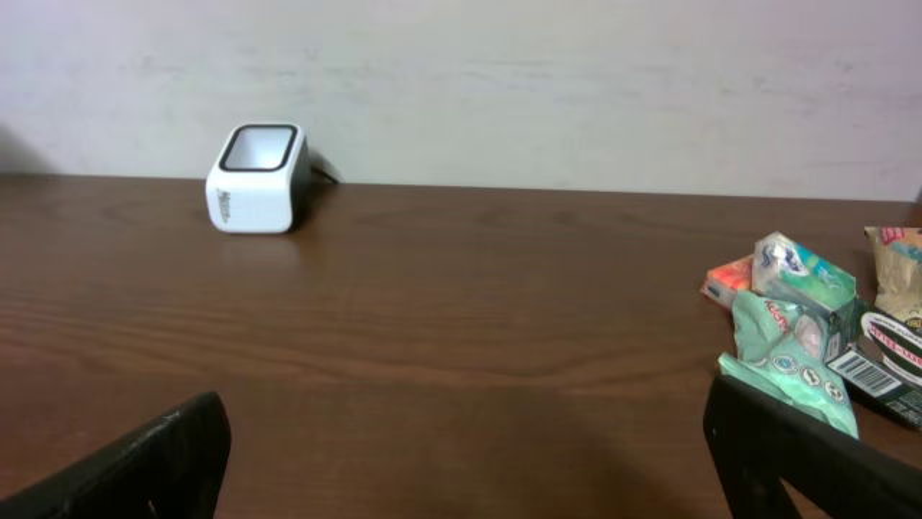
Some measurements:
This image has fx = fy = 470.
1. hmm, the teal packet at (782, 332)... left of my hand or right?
right
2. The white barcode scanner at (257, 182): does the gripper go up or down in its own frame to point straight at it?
down
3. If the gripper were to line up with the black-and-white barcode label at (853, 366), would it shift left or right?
right
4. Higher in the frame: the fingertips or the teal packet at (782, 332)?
the teal packet at (782, 332)
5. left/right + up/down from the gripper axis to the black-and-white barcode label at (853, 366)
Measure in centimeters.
right by 23.8 cm, then down by 10.4 cm
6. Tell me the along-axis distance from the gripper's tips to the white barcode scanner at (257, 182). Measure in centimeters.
approximately 38.4 cm
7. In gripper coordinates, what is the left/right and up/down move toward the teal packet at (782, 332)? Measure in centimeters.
right by 21.9 cm, then down by 10.4 cm
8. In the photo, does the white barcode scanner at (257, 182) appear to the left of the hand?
yes
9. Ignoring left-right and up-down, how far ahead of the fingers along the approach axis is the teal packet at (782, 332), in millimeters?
approximately 193 mm
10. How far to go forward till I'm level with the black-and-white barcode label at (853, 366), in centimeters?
approximately 15.6 cm
